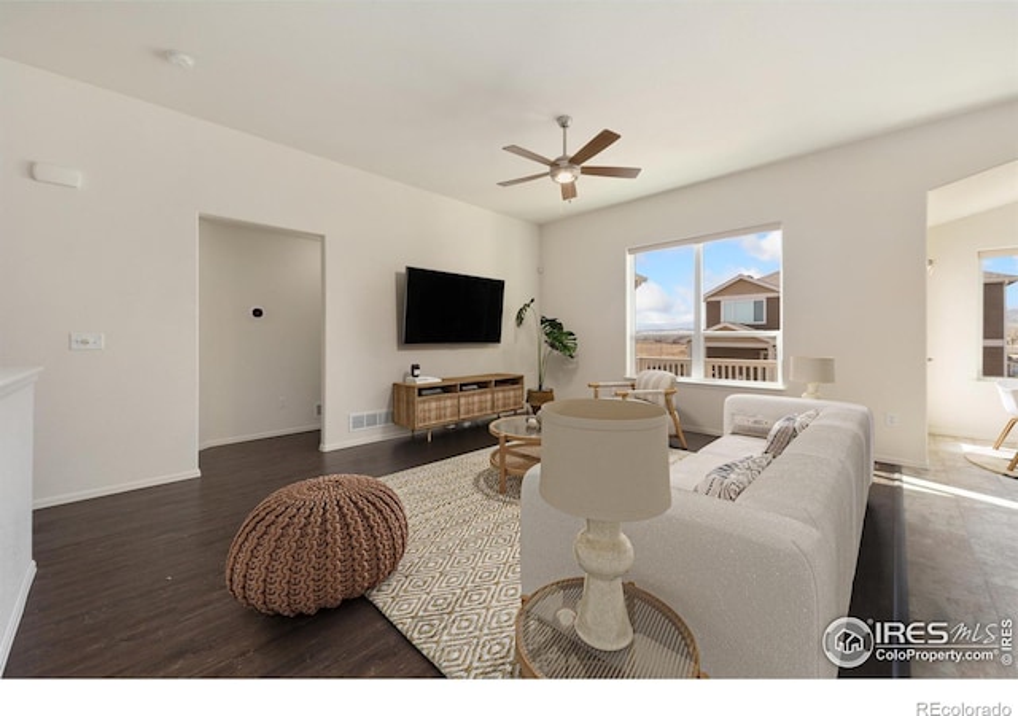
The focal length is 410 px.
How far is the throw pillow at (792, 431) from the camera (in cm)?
210.7
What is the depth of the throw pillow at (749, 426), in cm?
314.6
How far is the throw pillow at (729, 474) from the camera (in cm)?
146.8
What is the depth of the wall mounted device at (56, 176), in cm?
278.5
